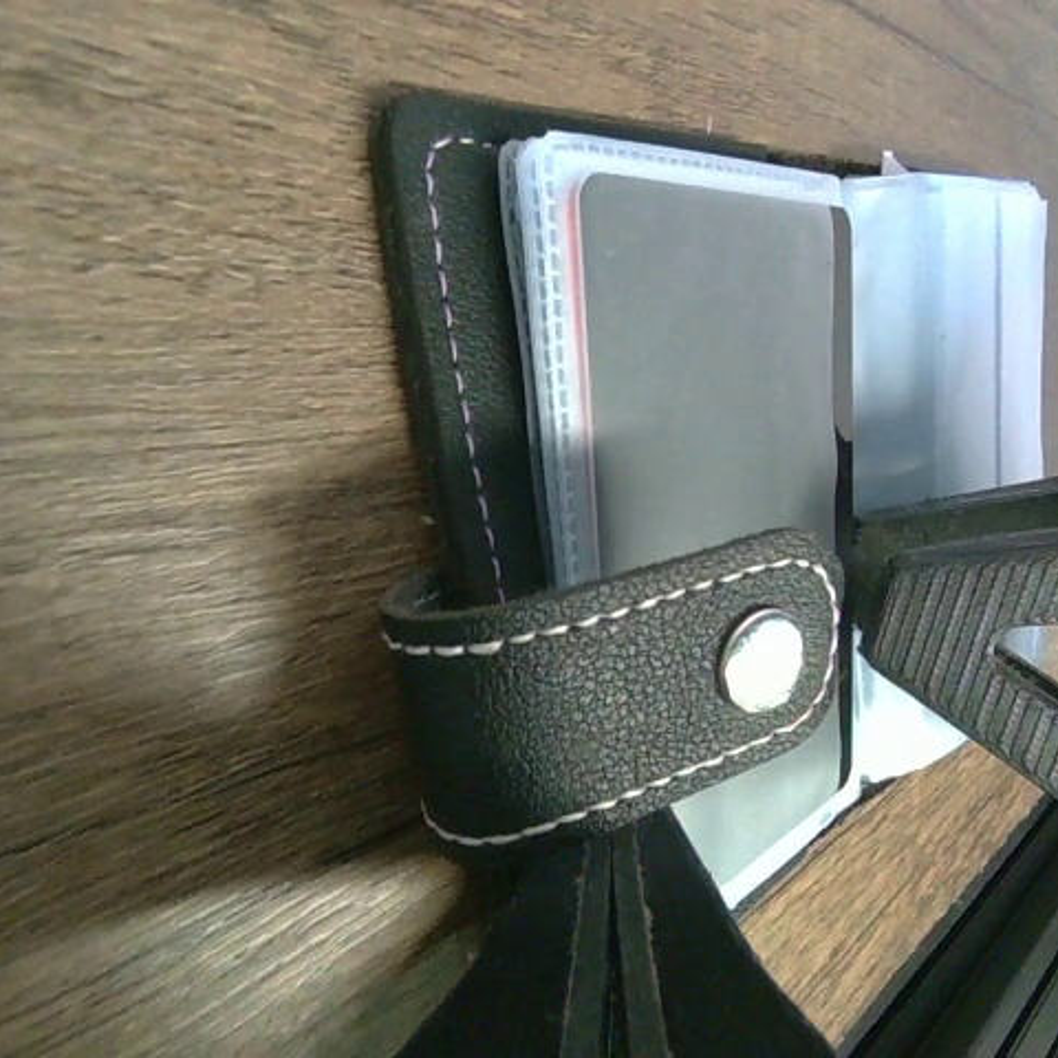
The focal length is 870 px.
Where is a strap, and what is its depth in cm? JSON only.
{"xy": [576, 710], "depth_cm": 7.1}
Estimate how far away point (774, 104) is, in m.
0.120
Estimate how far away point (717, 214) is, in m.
0.098
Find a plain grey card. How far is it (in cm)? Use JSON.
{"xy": [713, 287], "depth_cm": 9.8}
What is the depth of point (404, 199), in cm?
7.6
